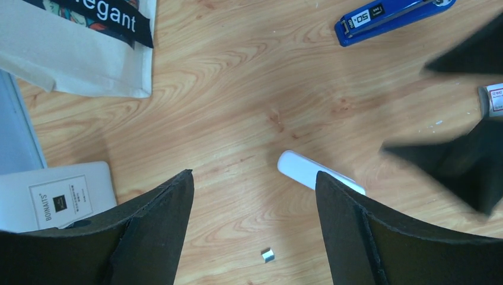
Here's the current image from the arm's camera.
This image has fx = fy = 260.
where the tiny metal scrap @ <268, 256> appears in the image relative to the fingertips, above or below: below
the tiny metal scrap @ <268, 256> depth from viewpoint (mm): 343
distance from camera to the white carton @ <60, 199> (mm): 259
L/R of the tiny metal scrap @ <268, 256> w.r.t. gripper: right
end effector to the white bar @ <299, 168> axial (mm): 86
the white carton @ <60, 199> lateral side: left
